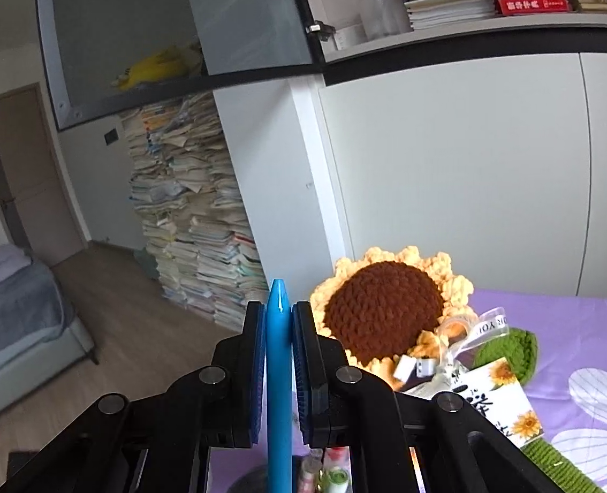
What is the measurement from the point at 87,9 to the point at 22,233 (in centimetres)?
362.7

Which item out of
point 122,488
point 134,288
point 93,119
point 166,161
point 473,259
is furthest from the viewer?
point 134,288

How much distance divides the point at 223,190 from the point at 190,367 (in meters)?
0.690

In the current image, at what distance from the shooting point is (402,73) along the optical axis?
1.702 feet

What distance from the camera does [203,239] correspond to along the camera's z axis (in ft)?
3.893

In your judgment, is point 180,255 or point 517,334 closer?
point 517,334

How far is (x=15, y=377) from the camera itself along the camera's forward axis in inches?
35.54

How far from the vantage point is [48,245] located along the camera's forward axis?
287.4cm

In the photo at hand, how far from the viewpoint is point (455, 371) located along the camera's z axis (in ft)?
0.856

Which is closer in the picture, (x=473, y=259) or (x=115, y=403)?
(x=115, y=403)

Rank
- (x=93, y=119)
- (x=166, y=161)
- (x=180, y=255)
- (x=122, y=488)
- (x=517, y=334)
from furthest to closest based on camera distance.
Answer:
(x=180, y=255), (x=166, y=161), (x=93, y=119), (x=517, y=334), (x=122, y=488)

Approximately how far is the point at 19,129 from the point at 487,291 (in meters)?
4.157

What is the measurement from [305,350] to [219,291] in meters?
1.240

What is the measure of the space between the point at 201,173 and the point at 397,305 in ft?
2.912

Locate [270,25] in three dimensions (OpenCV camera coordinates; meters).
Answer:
(-0.055, -0.409, 0.513)

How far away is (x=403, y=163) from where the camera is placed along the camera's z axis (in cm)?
60.5

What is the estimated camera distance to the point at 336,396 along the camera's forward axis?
0.078 m

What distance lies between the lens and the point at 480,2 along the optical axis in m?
0.409

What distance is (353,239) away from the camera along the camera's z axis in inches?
30.12

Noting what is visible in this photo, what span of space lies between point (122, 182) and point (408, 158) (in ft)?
7.126

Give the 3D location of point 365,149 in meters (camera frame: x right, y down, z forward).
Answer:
(0.128, -0.193, 0.638)

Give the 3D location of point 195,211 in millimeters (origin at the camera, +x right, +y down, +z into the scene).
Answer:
(-396, -126, 1164)

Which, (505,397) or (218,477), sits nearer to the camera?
(505,397)
